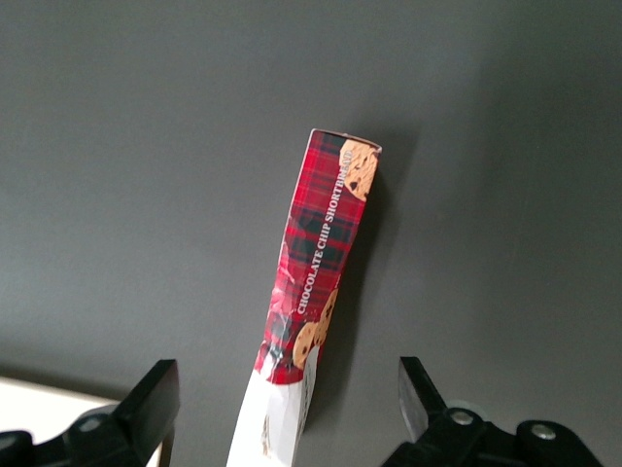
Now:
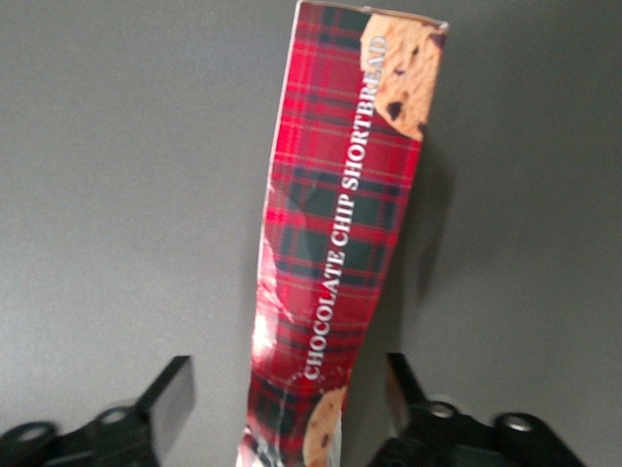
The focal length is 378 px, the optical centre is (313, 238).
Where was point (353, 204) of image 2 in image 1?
[329, 229]
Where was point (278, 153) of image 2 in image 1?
[295, 200]
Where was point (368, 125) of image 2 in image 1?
[340, 191]
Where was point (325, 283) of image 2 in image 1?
[312, 266]
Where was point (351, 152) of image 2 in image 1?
[331, 203]
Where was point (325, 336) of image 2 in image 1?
[309, 292]
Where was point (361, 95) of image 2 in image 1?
[338, 177]
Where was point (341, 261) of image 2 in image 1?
[321, 256]
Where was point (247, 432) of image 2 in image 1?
[264, 342]
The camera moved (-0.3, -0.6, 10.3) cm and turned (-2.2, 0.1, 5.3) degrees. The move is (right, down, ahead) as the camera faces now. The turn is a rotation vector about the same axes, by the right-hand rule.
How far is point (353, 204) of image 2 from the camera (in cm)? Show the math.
In image 1: (329, 229)
Lens distortion: small
Without the rotation = (329, 229) rotated by (2.2, -0.1, -5.3) degrees = (327, 213)
Disparity in x = 327 - 353 = -26 px
Pixels from centre = 327 - 313 = 14 px
Depth = (focal length × move right - pixels from centre × move ahead) / disparity = (378 × (-0.3) - 14 × 10.3) / (-26) = (-113.4 - 144.2) / (-26) = -257.6 / (-26) = 9.9 cm
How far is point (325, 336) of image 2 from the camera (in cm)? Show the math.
In image 1: (309, 292)
Lens distortion: small
Without the rotation = (309, 292) rotated by (2.2, -0.1, -5.3) degrees = (313, 277)
Disparity in y = 277 - 336 = -59 px
Pixels from centre = 277 - 238 = 39 px
Depth = (focal length × move down - pixels from centre × move ahead) / disparity = (378 × (-0.6) - 39 × 10.3) / (-59) = (-226.8 - 401.7) / (-59) = -628.5 / (-59) = 10.7 cm
